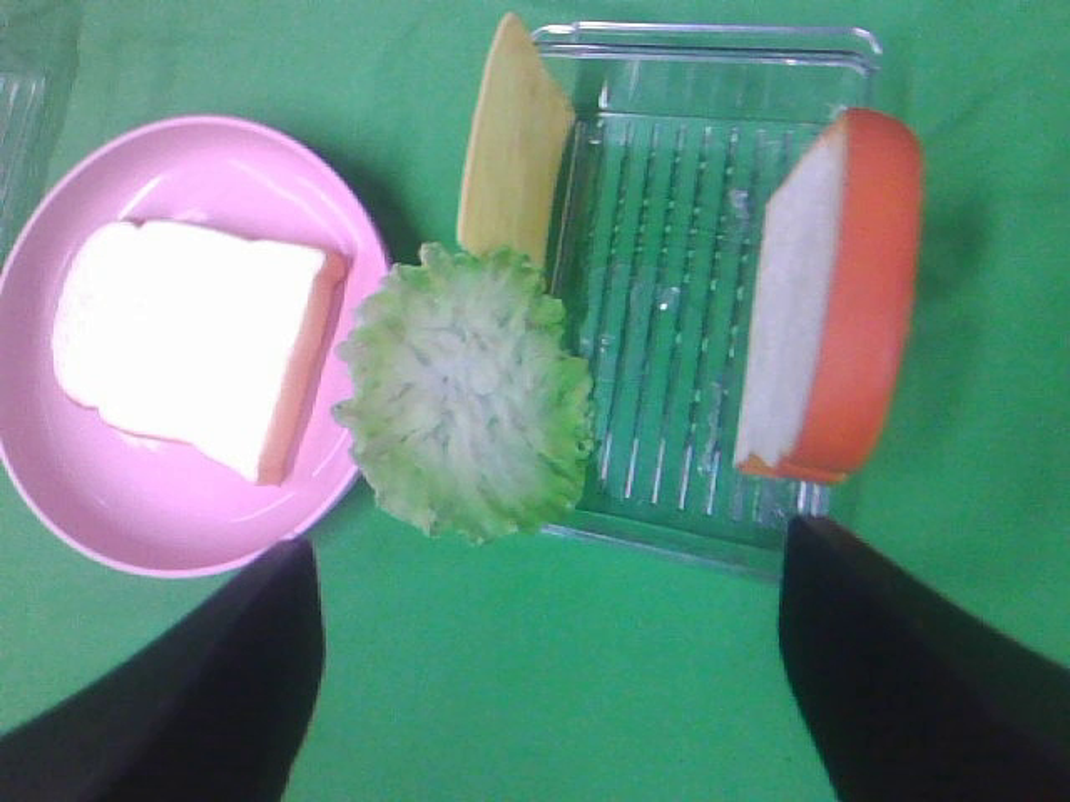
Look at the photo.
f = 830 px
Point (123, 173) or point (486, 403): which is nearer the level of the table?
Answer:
point (123, 173)
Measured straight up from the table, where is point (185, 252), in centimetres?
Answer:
2.4 centimetres
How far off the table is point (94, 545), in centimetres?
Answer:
2.8 centimetres
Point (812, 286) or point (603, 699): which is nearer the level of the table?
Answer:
point (603, 699)
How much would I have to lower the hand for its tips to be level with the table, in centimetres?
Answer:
22.8 centimetres
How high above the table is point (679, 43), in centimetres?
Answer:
0.0 centimetres
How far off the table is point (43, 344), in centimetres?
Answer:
1.7 centimetres
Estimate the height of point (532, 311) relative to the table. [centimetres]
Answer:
3.3 centimetres
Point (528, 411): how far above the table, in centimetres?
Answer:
3.4 centimetres
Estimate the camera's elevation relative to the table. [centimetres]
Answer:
34.8 centimetres
